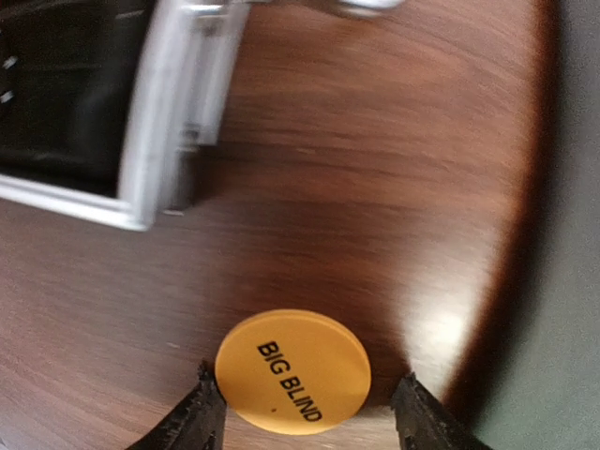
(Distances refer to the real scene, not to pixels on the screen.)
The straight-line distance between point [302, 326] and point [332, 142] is 49 millimetres.
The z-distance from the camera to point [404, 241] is 80 millimetres.
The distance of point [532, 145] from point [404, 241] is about 48 millimetres.
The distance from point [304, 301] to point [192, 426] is 45 millimetres.
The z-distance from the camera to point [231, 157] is 77 millimetres.
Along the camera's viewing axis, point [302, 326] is 83 millimetres out.
